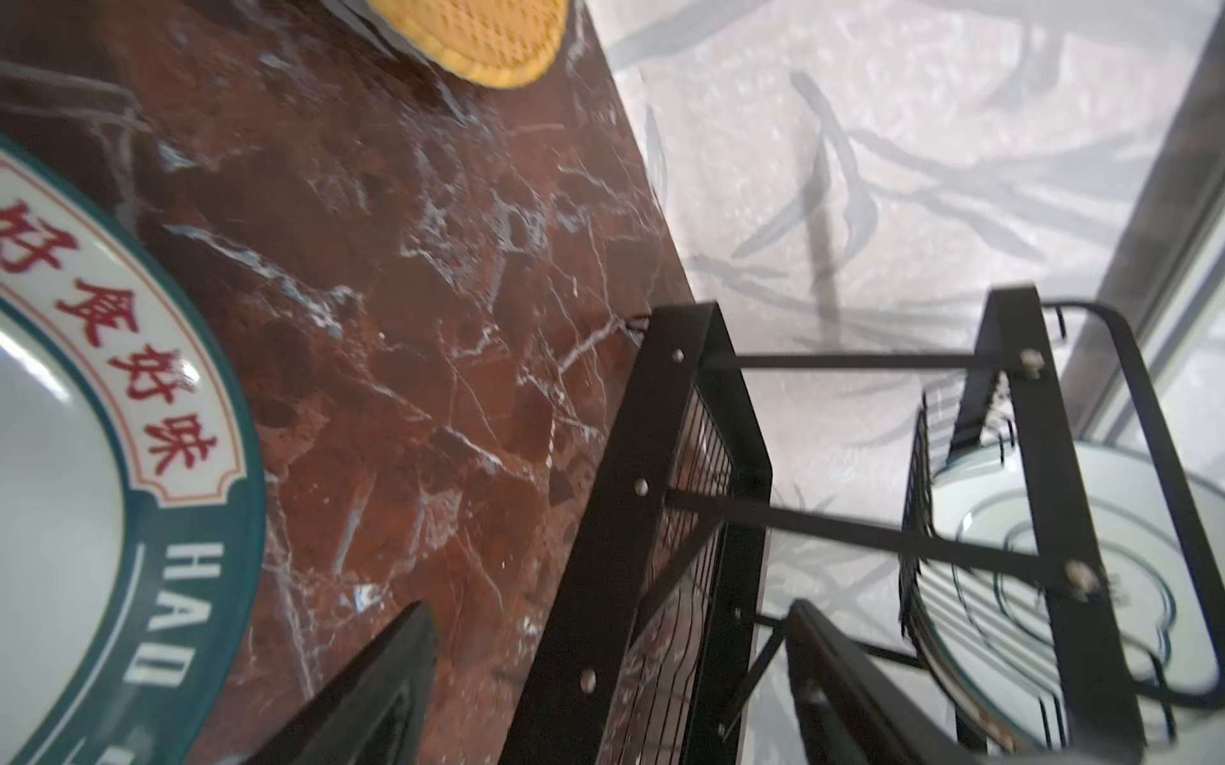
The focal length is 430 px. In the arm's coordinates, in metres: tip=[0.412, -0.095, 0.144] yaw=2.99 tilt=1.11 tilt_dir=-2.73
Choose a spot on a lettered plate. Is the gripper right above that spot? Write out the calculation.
Lettered plate: at (129, 452)
Where the gripper would land: (313, 532)
Offset right in the image ~ -0.051 m
Offset up in the image ~ 0.035 m
Image right, in the arm's axes = (cos(yaw), sin(yaw)) = (cos(2.99), sin(2.99)) = (-0.989, 0.151)
Image up, in the arm's axes = (-sin(yaw), cos(yaw)) = (-0.151, -0.989)
Move = offset right * image right + offset up * image up = -0.051 * (-0.989, 0.151) + 0.035 * (-0.151, -0.989) = (0.045, -0.042) m
Goal = tip + move = (0.412, -0.095) + (0.045, -0.042) = (0.457, -0.137) m
Distance to move = sqrt(0.045**2 + (-0.042)**2) = 0.062 m
Lined up (within 0.02 m)? 0.062 >= 0.02, so no
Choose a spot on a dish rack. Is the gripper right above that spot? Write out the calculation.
Dish rack: at (644, 676)
Where the gripper would land: (313, 532)
Offset right in the image ~ 0.269 m
Offset up in the image ~ -0.187 m
Image right, in the arm's axes = (cos(yaw), sin(yaw)) = (cos(2.99), sin(2.99)) = (-0.989, 0.151)
Image up, in the arm's axes = (-sin(yaw), cos(yaw)) = (-0.151, -0.989)
Move = offset right * image right + offset up * image up = 0.269 * (-0.989, 0.151) + (-0.187) * (-0.151, -0.989) = (-0.238, 0.226) m
Goal = tip + move = (0.412, -0.095) + (-0.238, 0.226) = (0.174, 0.131) m
Distance to move = sqrt((-0.238)**2 + 0.226**2) = 0.328 m
Lined up (within 0.02 m)? 0.328 >= 0.02, so no
